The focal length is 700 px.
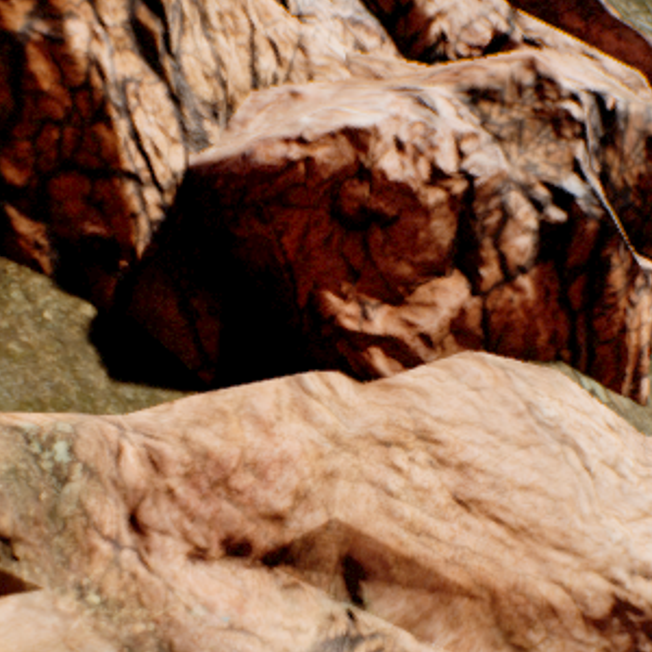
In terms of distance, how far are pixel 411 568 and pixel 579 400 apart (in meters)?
6.93

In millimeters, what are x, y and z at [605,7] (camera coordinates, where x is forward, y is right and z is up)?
(36075, 13179, 14577)

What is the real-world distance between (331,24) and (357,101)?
7.92m

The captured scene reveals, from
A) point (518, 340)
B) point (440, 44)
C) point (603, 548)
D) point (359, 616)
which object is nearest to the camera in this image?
point (359, 616)

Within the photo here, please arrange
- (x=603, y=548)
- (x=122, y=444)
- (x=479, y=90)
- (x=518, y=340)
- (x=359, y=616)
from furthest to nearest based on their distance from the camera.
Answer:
(x=479, y=90), (x=518, y=340), (x=603, y=548), (x=122, y=444), (x=359, y=616)

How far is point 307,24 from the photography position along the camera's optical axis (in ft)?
75.9

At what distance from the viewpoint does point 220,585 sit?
11.2m

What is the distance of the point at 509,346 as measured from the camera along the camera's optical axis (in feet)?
57.9

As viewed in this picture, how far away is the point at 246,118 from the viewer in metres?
19.4

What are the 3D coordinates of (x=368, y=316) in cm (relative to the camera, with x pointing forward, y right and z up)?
(1600, 95, 10)

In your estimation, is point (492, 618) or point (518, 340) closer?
point (492, 618)

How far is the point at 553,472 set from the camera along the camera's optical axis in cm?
1429

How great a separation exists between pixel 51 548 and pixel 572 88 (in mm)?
17226

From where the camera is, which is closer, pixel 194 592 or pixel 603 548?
pixel 194 592

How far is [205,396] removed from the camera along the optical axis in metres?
14.1

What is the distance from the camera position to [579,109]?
1949 centimetres

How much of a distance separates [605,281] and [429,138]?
624 cm

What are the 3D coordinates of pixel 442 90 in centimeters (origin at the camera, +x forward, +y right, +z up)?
(1934, 300, 588)

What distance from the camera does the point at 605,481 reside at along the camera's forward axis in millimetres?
14979

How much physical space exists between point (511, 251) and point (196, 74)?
871cm

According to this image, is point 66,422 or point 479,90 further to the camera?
point 479,90

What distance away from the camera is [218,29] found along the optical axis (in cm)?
1910

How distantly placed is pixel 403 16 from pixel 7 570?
23.5m
